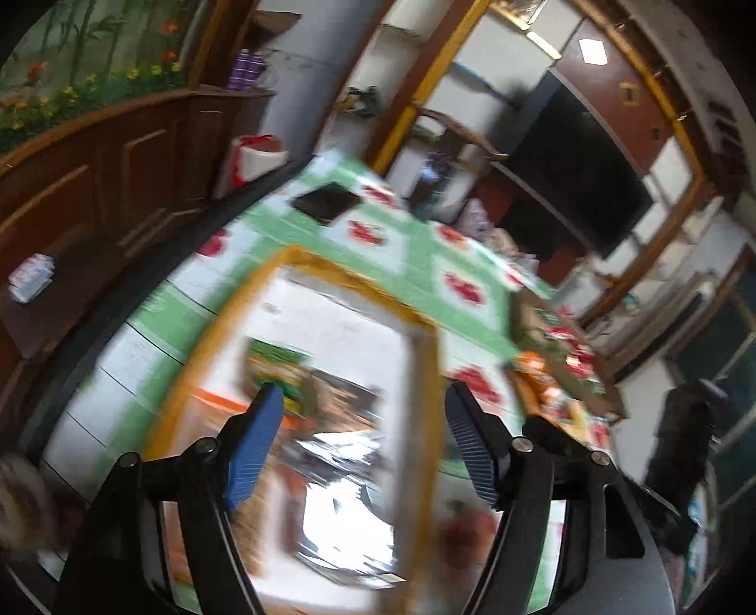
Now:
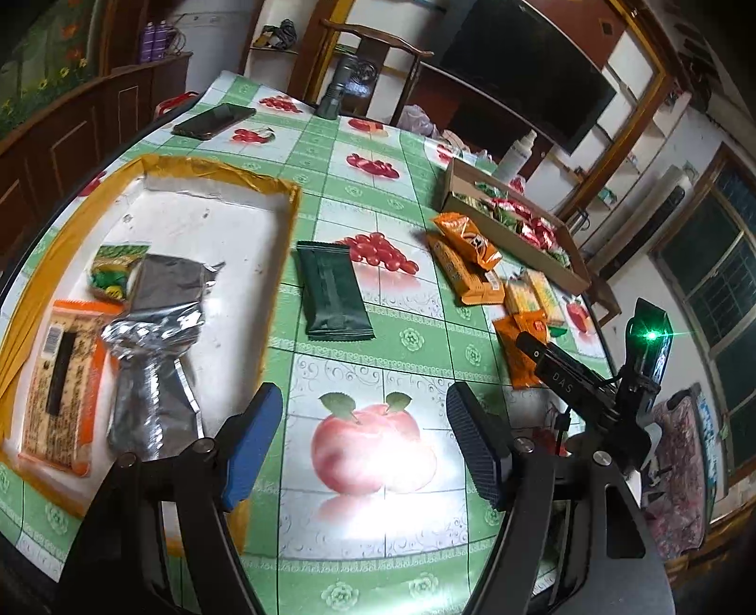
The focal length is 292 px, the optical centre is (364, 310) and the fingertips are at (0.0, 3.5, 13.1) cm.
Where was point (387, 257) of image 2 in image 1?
[483, 390]
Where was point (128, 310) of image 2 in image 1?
[311, 428]
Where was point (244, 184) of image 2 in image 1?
[386, 306]
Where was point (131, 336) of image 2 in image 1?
[325, 457]
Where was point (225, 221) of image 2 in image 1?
[372, 342]
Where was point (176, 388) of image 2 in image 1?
[373, 510]
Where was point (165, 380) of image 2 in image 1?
[366, 502]
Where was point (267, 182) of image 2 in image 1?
[410, 313]
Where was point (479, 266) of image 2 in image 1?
[547, 402]
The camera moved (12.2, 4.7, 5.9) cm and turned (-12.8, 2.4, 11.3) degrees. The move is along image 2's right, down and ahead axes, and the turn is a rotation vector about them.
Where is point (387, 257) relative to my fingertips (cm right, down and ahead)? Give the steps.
In image 1: (483, 390)
Lens distortion: too large to triangulate
Depth by eye ≈ 29.4 cm
Right of the camera = (x - centre x) × depth / focal length = (387 - 364) × 29.4 / 292 = 2.3 cm
Down from the camera = (y - centre y) × depth / focal length = (257 - 310) × 29.4 / 292 = -5.3 cm
Offset = (right, down, depth) - fingertips = (2.3, -5.3, 29.4) - (0.0, 3.5, 13.1) = (2.3, -8.8, 16.3) cm
Is that point where the fingertips would close? no
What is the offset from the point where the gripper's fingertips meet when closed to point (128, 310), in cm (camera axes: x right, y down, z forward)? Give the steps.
In image 1: (311, 428)
Lens distortion: too large to triangulate
Depth by eye ≈ 14.4 cm
Right of the camera ≈ -15.4 cm
Down from the camera ≈ 0.0 cm
Offset = (right, down, depth) - fingertips = (-15.4, 0.0, 14.4) - (0.0, 3.5, 13.1) = (-15.4, -3.5, 1.3) cm
Is that point where the fingertips would close? no
